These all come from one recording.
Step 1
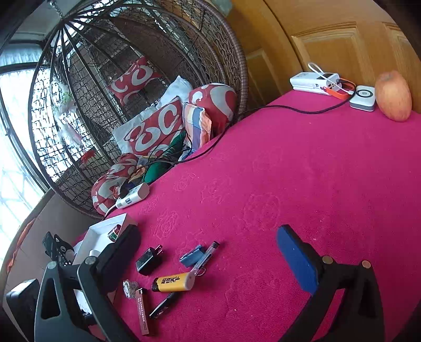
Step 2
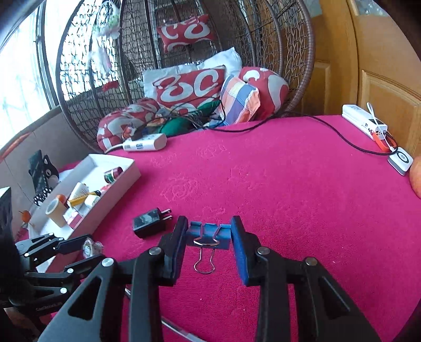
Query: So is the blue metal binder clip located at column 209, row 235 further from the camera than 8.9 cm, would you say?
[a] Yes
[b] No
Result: a
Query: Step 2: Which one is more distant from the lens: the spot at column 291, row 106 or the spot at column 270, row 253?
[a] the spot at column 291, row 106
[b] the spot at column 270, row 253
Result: a
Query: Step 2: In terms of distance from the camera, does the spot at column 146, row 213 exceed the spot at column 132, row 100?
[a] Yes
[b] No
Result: b
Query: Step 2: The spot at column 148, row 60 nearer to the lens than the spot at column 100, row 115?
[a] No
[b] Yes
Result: a
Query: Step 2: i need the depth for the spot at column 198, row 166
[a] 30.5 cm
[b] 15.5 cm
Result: a
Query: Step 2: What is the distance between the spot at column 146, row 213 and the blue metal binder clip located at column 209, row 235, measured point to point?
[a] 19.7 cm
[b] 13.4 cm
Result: b
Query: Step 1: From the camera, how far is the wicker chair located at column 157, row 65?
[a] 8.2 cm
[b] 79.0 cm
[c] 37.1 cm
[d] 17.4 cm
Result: b
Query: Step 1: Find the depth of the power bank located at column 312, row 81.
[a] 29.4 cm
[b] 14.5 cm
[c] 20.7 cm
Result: a
